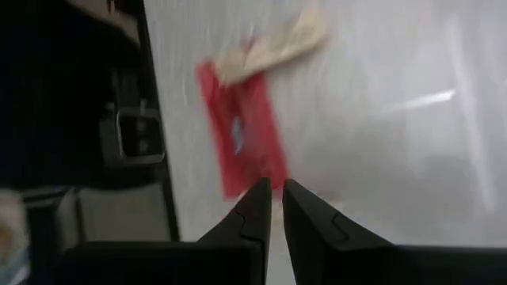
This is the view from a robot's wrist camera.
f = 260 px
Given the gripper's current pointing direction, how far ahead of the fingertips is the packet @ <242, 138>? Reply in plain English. Looks like 9.0 cm.
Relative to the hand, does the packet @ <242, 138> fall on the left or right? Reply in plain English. The packet @ <242, 138>? left.
